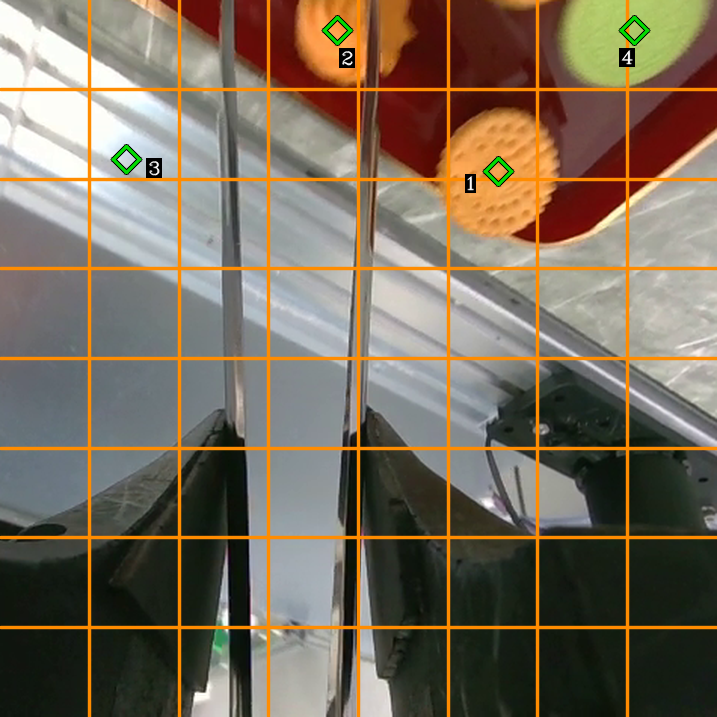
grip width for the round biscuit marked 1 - 5 centimeters.
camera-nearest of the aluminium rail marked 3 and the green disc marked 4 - The green disc.
